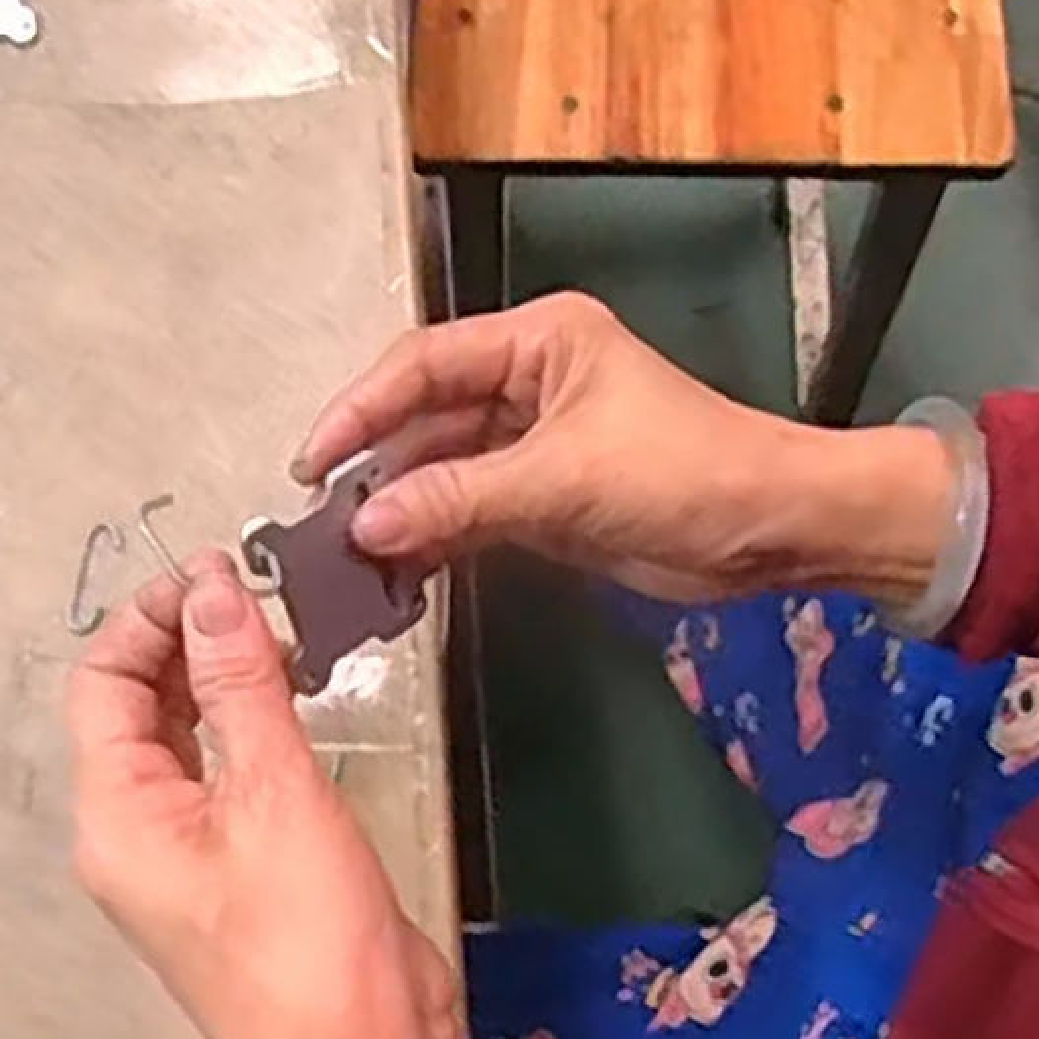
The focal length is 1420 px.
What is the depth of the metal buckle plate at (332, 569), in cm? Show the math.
Endpoints: (401, 443), (301, 695)
True span ≈ 6.8 cm
Apparent span = sqrt((401 - 301)^2 + (695 - 443)^2) = 271 px
Distance from the camera = focal length * true span / apparent span = 1420 * 6.8 / 271 = 35.6 cm
